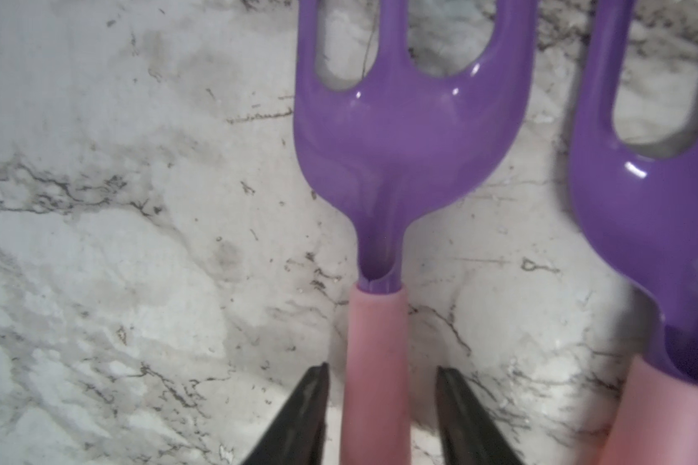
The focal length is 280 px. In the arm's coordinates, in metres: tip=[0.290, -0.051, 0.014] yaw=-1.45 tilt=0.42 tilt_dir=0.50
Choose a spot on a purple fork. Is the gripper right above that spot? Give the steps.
Purple fork: pixel (409, 146)
Going straight down, the gripper lands at: (380, 378)
Gap right in the image: about 0.010 m
Gap up in the image: about 0.071 m
Image right, in the arm's axes = (cos(yaw), sin(yaw)) = (cos(-1.45), sin(-1.45)) = (0.121, -0.993)
Image up, in the arm's axes = (-sin(yaw), cos(yaw)) = (0.993, 0.121)
Move = gap right * image right + gap up * image up = 0.010 * (0.121, -0.993) + 0.071 * (0.993, 0.121) = (0.072, -0.001) m
New position = tip + move = (0.290, -0.051) + (0.072, -0.001) = (0.362, -0.052) m
Length of the move = sqrt(0.072^2 + (-0.001)^2) = 0.072 m
Lined up (within 0.02 m)? 0.072 >= 0.02, so no
